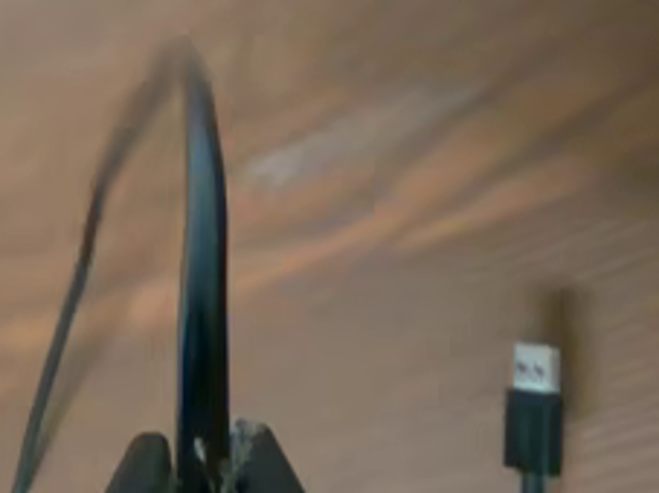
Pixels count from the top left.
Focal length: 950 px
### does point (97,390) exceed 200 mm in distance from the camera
Yes.

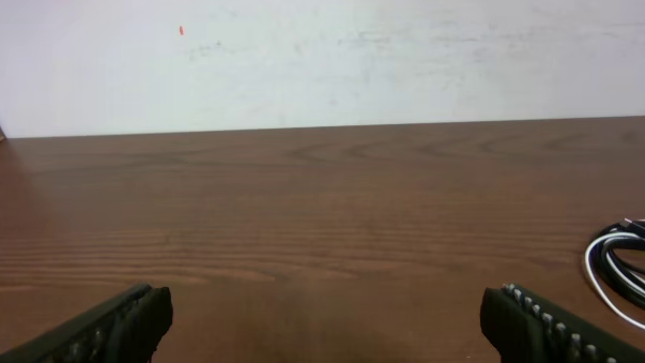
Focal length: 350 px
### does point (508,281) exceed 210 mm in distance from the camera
Yes.

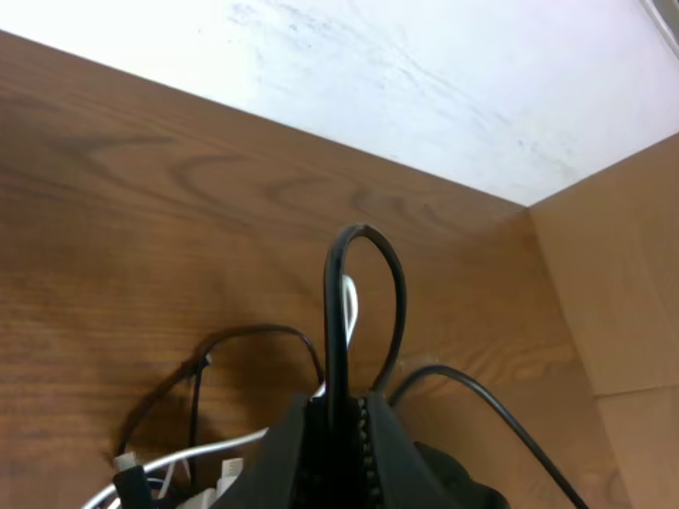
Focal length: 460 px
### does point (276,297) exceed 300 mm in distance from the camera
Yes.

